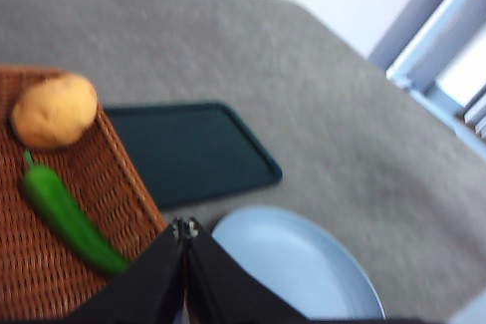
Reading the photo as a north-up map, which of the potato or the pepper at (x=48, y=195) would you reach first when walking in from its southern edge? the pepper
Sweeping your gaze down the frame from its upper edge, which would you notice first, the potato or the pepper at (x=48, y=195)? the potato
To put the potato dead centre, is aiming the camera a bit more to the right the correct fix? no
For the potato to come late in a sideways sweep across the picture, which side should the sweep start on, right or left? right
